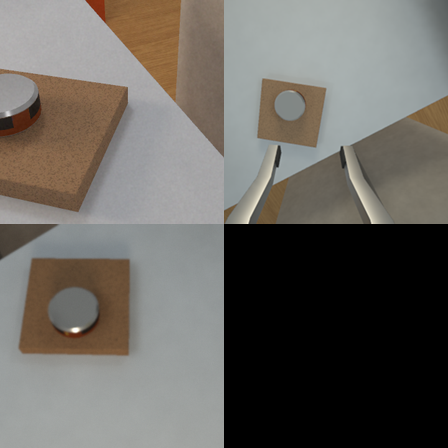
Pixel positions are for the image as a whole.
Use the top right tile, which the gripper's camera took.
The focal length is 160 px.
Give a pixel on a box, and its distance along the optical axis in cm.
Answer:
(291, 129), 45.9 cm

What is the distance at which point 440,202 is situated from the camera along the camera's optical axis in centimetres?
58.9

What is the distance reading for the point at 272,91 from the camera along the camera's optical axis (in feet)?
1.409

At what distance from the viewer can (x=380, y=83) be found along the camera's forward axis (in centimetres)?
49.2

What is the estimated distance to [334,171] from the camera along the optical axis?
102.1 centimetres

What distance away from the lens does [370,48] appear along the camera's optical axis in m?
0.468

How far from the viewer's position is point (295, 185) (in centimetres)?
108.2

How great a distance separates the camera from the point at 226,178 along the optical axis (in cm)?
49.2

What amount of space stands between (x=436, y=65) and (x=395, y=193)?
1.648ft

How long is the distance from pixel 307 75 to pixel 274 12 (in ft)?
0.643

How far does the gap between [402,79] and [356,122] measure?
0.182 m

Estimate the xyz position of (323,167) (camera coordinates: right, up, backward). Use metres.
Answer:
(-0.096, -0.398, -1.128)

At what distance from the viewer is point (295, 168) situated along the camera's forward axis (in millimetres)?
514

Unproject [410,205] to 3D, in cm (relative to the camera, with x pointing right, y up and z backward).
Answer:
(25.9, -33.8, -62.1)

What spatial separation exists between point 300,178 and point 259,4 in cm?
108.3

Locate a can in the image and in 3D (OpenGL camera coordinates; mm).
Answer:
[290,104], at (-126, 19, -409)
